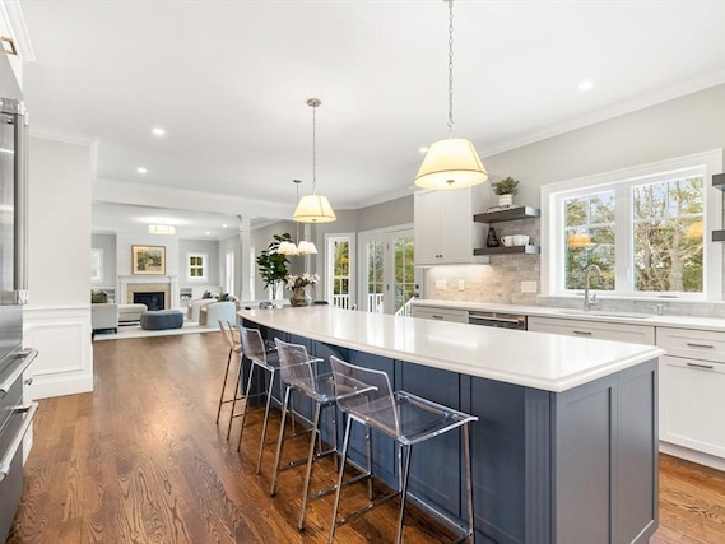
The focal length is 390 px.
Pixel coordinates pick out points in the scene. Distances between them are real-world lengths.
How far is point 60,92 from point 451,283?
4.36 m

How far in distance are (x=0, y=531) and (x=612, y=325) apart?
3.62 m

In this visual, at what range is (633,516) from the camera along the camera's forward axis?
1672 mm

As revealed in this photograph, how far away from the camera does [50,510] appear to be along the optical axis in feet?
6.63

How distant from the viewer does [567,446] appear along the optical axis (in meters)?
1.39

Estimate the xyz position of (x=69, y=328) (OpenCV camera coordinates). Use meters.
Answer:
(-3.00, 0.57, 3.94)

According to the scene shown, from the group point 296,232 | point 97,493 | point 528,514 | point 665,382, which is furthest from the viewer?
point 296,232

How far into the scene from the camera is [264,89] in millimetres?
3100

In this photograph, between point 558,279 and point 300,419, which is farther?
point 558,279

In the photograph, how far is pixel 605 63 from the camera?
275 centimetres

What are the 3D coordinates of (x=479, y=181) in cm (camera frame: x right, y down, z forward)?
(68, -53, 231)

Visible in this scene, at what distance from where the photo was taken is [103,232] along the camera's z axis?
36.3 feet

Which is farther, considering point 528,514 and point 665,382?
point 665,382

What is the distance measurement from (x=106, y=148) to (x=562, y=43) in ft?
14.9

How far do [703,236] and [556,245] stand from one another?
117 centimetres

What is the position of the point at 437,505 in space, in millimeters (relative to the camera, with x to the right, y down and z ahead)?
(356, 1110, 1881)

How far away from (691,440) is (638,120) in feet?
8.16

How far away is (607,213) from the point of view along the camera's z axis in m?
3.70

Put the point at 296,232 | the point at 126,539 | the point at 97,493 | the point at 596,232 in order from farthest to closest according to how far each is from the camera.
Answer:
the point at 296,232, the point at 596,232, the point at 97,493, the point at 126,539

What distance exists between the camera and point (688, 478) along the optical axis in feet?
8.04

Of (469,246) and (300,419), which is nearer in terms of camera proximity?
(300,419)

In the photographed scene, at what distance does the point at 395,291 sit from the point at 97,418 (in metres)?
4.61

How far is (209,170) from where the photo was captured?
17.6 ft
